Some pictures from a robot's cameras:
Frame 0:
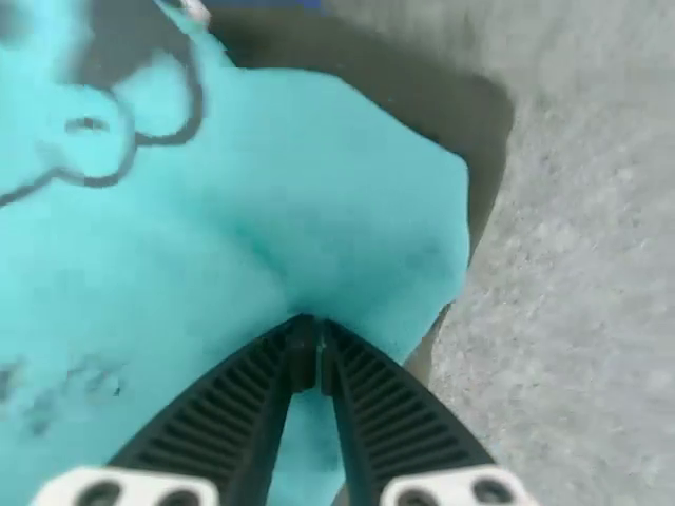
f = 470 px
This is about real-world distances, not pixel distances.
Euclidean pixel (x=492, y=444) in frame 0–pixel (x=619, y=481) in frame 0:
73 millimetres
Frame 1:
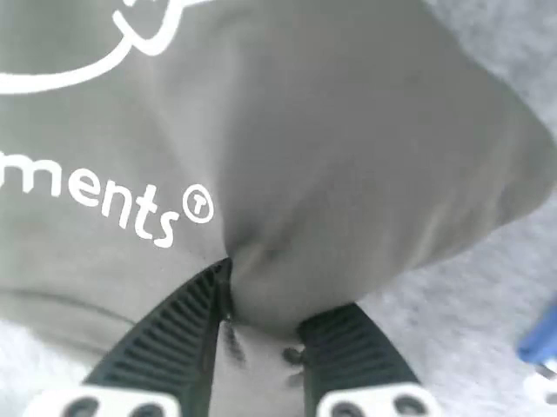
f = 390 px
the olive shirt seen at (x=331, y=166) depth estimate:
135 millimetres
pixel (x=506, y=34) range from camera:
124 millimetres
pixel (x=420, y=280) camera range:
178 millimetres
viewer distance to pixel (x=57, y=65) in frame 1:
130 millimetres
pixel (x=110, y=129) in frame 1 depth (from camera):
141 millimetres
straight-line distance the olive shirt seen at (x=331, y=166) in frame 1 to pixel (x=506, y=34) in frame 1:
68 millimetres
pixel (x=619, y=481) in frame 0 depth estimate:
227 millimetres
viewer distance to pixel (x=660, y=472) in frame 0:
232 millimetres
